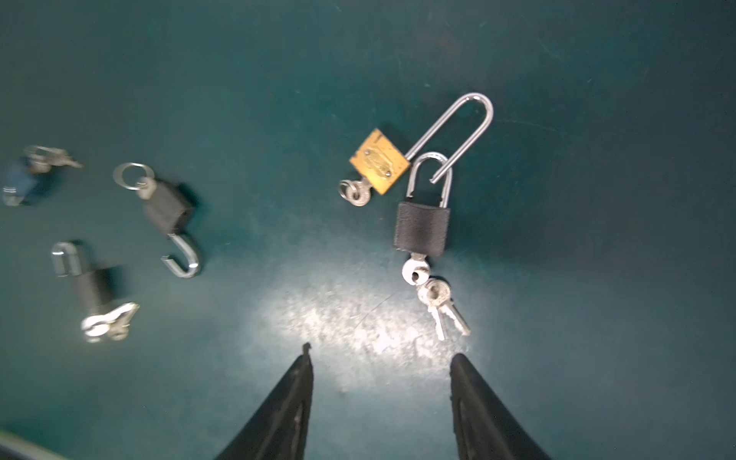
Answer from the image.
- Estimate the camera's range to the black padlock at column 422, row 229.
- 0.157 meters.
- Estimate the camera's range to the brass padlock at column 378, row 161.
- 0.159 meters.
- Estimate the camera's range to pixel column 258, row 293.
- 0.197 meters.
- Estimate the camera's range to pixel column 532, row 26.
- 0.146 meters.
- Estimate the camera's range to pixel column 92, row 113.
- 0.215 meters.
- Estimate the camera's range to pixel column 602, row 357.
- 0.152 meters.
